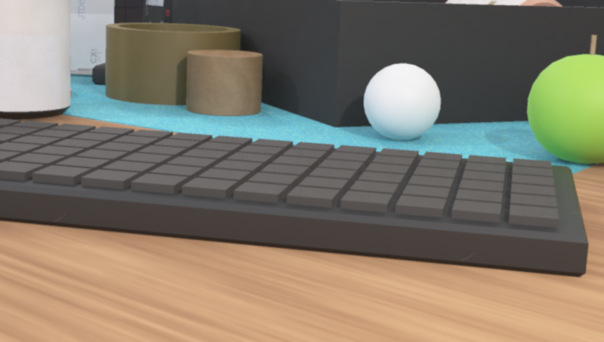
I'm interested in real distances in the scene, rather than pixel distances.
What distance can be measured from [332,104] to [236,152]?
197 mm

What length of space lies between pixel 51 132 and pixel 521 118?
336 mm

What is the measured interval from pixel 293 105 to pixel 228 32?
0.073m

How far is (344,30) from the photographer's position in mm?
618

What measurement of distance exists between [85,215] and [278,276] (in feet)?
0.274

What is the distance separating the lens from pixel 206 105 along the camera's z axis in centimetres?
65.4

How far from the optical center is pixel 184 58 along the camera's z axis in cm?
68.7

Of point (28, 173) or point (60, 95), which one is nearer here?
point (28, 173)

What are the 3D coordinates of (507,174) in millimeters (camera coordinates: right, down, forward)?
(85, 1, 435)

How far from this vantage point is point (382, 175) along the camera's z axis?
0.405 metres

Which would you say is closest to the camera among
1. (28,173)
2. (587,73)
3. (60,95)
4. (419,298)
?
(419,298)

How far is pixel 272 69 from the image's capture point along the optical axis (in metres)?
0.704

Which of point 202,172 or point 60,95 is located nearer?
point 202,172

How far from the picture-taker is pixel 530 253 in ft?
1.115

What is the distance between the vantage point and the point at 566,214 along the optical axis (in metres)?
0.366

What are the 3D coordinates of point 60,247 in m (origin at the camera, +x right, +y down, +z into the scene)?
(-0.080, 0.025, 0.348)

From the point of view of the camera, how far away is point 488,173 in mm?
418
